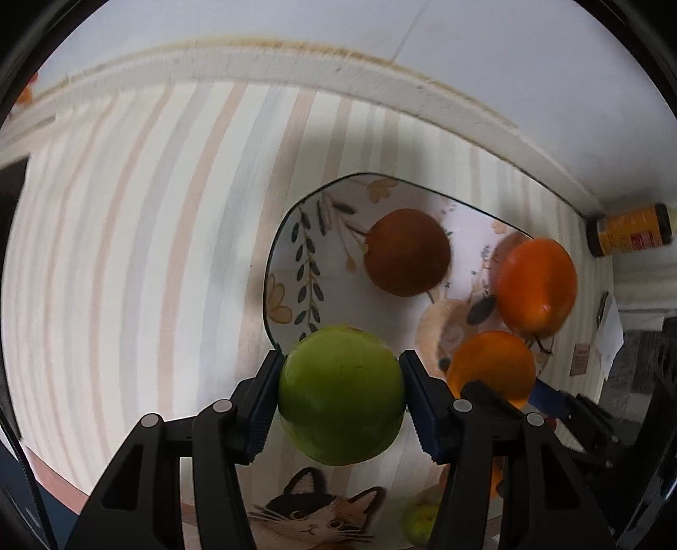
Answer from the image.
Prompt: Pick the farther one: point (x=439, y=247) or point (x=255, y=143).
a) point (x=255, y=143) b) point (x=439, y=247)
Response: a

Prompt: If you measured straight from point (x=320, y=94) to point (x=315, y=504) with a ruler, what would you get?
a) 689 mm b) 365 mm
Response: b

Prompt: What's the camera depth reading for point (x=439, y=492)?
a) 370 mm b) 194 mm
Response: b

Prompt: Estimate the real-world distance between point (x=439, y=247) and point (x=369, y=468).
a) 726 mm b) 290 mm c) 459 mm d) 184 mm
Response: d

